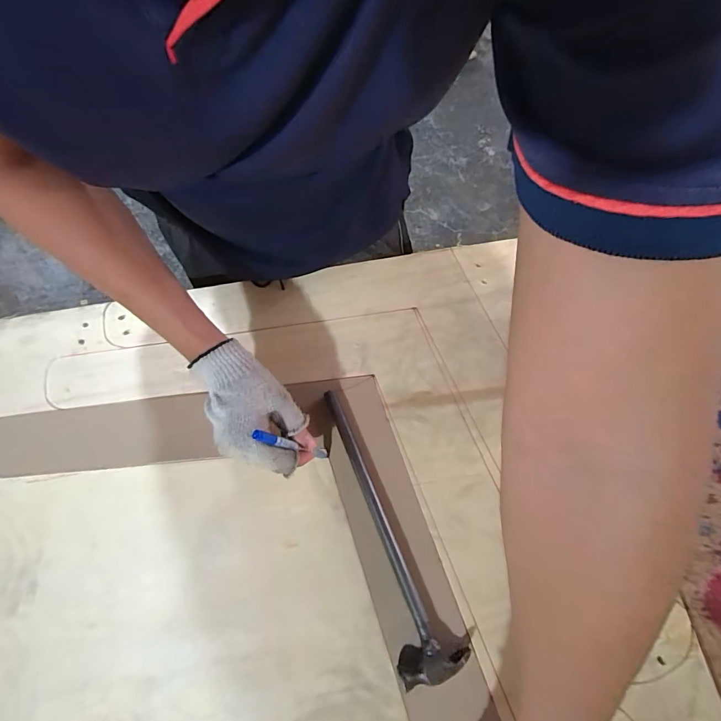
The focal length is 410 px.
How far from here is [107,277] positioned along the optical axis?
36.9 centimetres

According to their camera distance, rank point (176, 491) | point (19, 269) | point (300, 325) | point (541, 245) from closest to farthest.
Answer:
point (541, 245) < point (176, 491) < point (300, 325) < point (19, 269)

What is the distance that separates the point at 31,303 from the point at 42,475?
3.995 ft

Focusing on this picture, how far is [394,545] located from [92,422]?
382 millimetres

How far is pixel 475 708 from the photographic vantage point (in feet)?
1.241

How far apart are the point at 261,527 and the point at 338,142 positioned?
390mm

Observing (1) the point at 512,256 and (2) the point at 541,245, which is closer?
(2) the point at 541,245

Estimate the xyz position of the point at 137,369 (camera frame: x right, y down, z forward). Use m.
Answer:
(-0.278, 0.011, 0.507)

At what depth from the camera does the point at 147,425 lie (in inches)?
19.02

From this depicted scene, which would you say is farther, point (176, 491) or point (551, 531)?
point (176, 491)

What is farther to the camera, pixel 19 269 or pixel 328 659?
pixel 19 269

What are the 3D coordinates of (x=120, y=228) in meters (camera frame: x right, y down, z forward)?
(-0.216, -0.119, 0.368)

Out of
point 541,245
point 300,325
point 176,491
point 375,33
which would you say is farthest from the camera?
point 300,325

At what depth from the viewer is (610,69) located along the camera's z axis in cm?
12.5

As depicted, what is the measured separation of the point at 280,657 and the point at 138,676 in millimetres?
140

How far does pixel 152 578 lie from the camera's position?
430mm

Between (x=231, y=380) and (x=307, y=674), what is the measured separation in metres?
0.294

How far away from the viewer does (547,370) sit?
170 mm

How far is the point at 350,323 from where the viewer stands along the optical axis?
0.528m

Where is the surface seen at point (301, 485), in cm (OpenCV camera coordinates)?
(-6.7, 14.2, 46.3)

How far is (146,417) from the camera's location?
0.486 m

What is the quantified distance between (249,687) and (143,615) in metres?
0.129

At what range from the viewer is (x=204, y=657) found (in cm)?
40.7
